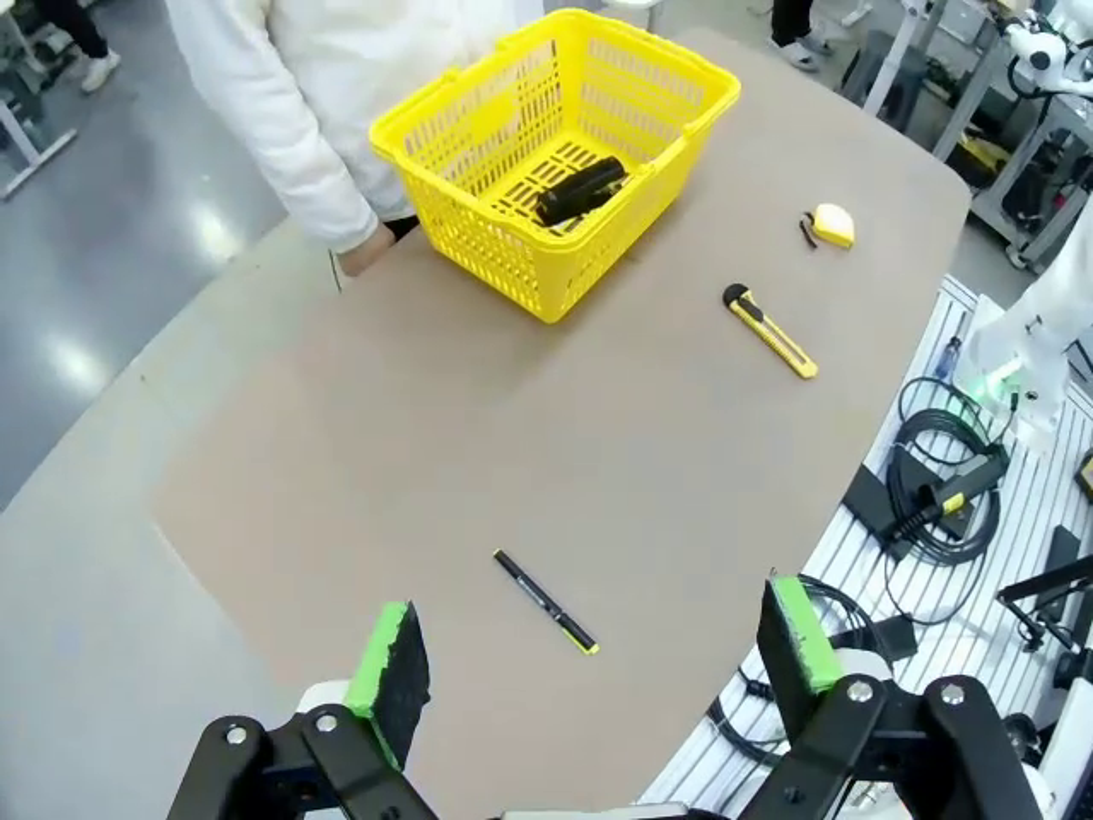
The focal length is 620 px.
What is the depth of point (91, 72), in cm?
221.6
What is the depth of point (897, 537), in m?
0.696
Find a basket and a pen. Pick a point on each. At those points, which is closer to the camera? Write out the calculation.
Basket: at (555, 154), depth: about 79.1 cm
Pen: at (547, 602), depth: about 55.7 cm
Comparison: 55.7 < 79.1
Closer to the camera: pen
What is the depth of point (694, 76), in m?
0.629
